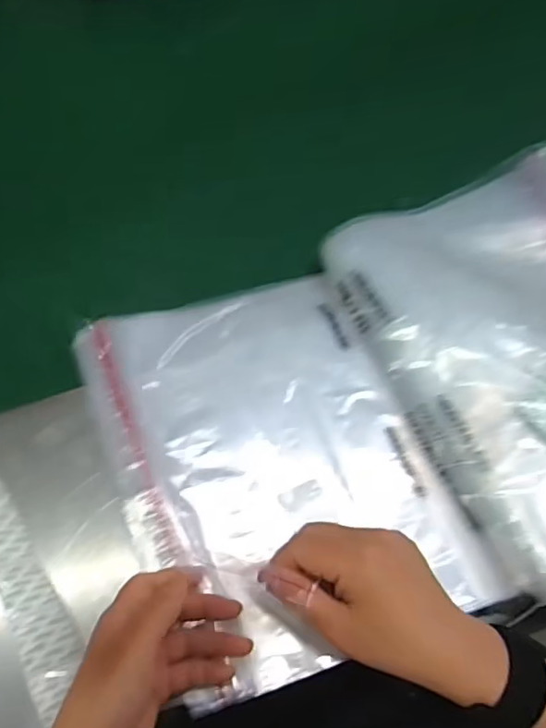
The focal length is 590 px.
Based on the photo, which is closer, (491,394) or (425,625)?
(425,625)

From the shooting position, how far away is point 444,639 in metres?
0.301

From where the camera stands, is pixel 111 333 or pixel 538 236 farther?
pixel 538 236

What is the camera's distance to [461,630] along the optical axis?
31.2cm

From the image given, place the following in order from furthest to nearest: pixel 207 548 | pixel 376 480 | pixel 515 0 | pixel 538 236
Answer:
pixel 515 0
pixel 538 236
pixel 376 480
pixel 207 548

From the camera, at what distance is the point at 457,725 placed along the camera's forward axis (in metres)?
0.390

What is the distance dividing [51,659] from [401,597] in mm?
217

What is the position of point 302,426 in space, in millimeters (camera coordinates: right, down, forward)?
(20, 50, 439)

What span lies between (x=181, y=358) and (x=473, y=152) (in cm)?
47.7

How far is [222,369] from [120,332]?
3.33 inches

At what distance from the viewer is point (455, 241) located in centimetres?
51.5

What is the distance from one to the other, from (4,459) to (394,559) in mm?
279

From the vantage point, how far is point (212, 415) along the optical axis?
43.8 cm

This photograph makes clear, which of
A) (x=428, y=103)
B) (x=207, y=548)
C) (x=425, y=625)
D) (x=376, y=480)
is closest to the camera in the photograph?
(x=425, y=625)

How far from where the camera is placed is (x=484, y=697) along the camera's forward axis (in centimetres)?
29.1

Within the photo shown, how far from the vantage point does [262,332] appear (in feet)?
1.576

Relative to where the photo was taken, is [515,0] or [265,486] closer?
[265,486]

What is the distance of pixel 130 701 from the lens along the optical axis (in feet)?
0.885

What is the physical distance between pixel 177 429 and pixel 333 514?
0.420 feet

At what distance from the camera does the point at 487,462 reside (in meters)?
0.418

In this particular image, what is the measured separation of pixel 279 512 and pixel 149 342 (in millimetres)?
166

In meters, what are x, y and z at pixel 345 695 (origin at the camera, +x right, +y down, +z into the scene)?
(0.058, 0.261, 0.429)

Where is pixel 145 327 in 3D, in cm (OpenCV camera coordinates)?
(-10.2, -2.4, 46.8)
